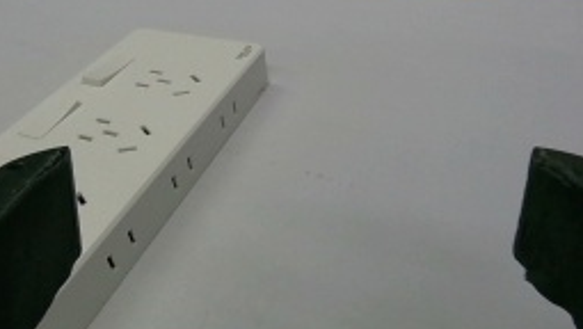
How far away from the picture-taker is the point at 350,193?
0.703ft

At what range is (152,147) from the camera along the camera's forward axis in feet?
0.67

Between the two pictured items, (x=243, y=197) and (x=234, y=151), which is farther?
(x=234, y=151)

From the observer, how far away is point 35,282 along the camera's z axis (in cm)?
7.5

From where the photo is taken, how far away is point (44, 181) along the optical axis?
7.9cm

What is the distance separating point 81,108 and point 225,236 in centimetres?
9.6

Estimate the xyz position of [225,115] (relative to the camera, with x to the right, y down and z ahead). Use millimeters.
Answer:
(-32, -24, 237)

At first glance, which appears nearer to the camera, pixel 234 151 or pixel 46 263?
pixel 46 263

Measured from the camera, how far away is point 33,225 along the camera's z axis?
75mm

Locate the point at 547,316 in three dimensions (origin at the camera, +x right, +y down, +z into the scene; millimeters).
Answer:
(82, 49, 170)

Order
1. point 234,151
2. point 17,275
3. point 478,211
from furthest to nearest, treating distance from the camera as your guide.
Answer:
point 234,151 > point 478,211 > point 17,275

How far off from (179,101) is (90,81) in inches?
2.11

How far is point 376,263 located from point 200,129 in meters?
0.09

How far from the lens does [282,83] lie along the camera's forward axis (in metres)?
0.28

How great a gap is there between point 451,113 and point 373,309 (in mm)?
121

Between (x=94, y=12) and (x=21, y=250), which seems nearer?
(x=21, y=250)

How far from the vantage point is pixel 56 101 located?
234mm

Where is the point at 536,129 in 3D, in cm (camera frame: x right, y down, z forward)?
(11.3, -1.7, 24.1)

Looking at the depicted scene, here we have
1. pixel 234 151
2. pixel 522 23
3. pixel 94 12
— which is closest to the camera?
pixel 234 151

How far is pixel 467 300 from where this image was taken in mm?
174

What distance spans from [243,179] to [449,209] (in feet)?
0.28

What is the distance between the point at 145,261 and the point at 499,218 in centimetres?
13.8

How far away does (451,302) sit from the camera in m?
0.17
